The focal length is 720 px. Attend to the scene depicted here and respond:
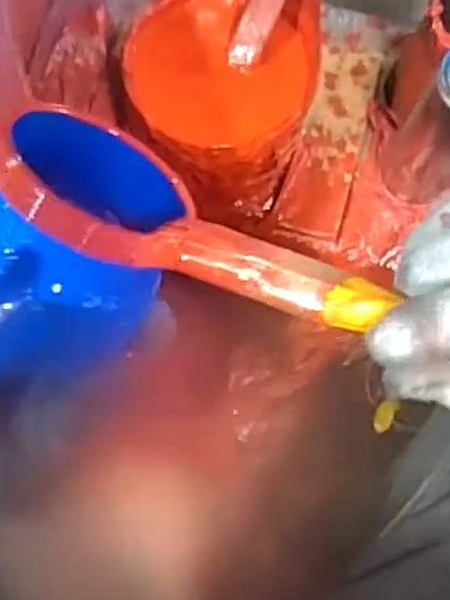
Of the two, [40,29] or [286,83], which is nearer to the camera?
[286,83]

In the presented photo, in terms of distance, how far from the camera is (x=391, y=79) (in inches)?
28.05

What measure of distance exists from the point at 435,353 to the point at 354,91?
54.2 cm

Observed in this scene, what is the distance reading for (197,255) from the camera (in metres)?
0.23

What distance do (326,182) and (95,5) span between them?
27.5cm

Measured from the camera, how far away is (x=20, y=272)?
23.6 cm

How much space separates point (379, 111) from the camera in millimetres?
697

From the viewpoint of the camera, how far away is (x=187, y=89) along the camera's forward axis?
60.0 cm

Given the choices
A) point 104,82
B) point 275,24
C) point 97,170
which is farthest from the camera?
point 104,82

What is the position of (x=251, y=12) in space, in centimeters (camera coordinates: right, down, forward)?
(2.1, -23.2, 59.7)

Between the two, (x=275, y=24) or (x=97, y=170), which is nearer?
(x=97, y=170)

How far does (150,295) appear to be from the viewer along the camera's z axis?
280 mm

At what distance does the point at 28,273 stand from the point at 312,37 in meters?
0.45

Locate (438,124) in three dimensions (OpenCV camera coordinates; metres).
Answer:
(0.169, -0.139, 0.593)

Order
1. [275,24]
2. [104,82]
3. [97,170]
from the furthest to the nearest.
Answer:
[104,82]
[275,24]
[97,170]

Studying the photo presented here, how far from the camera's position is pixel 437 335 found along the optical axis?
201mm

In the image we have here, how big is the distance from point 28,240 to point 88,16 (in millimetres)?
520

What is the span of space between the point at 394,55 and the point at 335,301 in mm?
572

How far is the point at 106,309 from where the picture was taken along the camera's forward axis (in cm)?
27.4

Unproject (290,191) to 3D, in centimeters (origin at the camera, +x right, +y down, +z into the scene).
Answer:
(5.7, -9.5, 64.9)

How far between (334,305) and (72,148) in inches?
4.52

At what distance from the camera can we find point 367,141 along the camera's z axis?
0.69 metres
